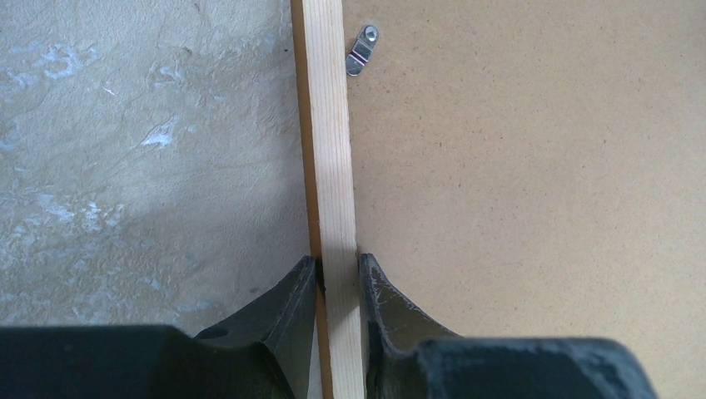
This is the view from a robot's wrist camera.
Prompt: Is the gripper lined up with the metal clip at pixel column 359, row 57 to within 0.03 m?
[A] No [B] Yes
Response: [A]

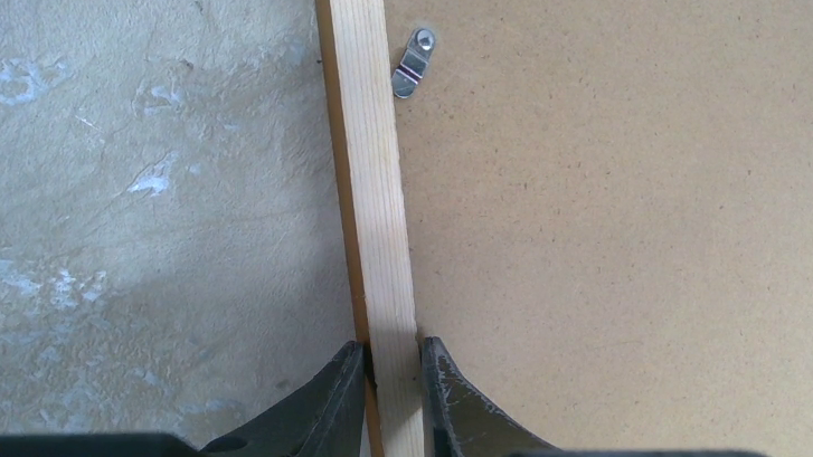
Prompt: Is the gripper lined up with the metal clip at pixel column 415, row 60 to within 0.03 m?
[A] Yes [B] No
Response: [B]

